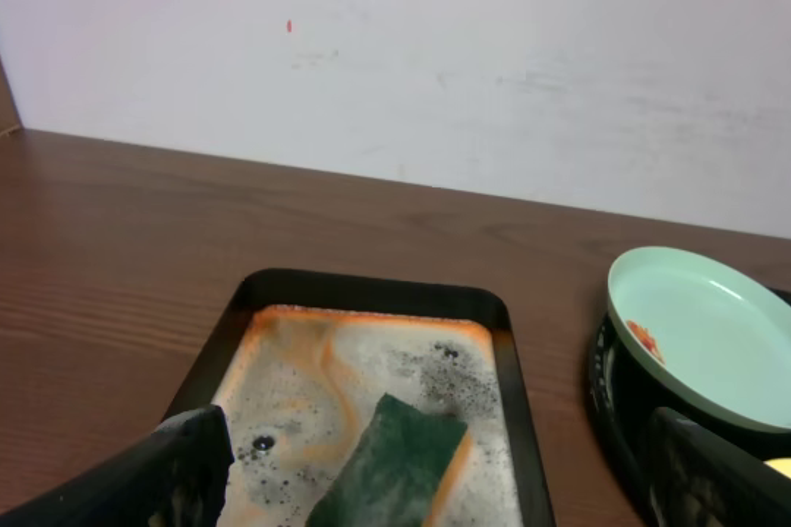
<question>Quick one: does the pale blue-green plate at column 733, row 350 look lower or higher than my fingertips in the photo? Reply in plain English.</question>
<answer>The pale blue-green plate at column 733, row 350 is higher in the photo.</answer>
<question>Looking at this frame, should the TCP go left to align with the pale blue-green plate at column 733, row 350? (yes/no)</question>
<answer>no</answer>
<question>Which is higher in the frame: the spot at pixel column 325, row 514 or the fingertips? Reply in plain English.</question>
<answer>In the frame, the fingertips appear higher than the spot at pixel column 325, row 514.</answer>
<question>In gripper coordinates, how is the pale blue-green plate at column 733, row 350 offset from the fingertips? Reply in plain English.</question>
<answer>Go 23.6 centimetres right, 15.4 centimetres down and 23.6 centimetres forward.</answer>
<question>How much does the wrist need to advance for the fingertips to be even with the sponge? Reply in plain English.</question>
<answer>Still 8.1 centimetres.</answer>
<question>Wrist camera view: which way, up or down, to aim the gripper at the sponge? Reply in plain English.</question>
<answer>Go down to aim at the sponge.</answer>
